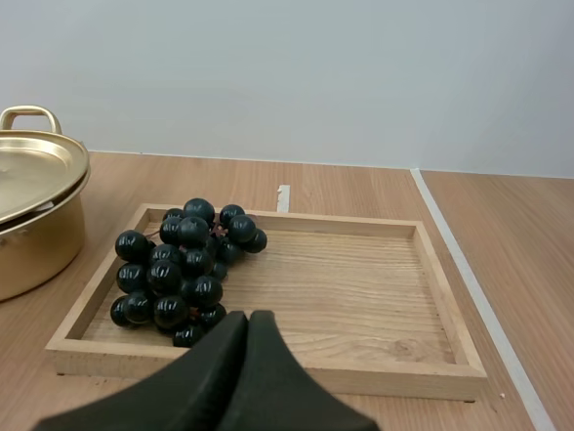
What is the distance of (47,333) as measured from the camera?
10.16 inches

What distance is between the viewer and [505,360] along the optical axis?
0.253 m

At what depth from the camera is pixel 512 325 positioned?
10.97 inches

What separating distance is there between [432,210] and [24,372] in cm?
38.0

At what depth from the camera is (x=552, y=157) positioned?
0.471 metres

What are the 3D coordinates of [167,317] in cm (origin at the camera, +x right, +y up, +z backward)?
(-7.0, -6.0, -22.2)

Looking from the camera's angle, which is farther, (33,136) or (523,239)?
(523,239)

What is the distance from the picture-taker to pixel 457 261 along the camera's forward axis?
13.32 inches

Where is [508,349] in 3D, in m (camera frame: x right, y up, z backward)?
(0.156, -0.095, -0.260)

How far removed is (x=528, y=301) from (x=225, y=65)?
0.375m

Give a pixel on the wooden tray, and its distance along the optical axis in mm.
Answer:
(369, 288), 295 mm

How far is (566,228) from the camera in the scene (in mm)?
389

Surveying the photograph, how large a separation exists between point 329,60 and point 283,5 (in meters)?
0.072

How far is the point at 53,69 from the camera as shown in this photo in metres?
0.434

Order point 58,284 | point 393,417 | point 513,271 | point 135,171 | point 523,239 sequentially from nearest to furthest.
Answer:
point 393,417
point 58,284
point 513,271
point 523,239
point 135,171

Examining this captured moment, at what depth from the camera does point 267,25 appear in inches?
15.71

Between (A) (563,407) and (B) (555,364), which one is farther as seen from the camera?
(B) (555,364)

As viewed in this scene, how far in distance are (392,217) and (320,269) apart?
125mm
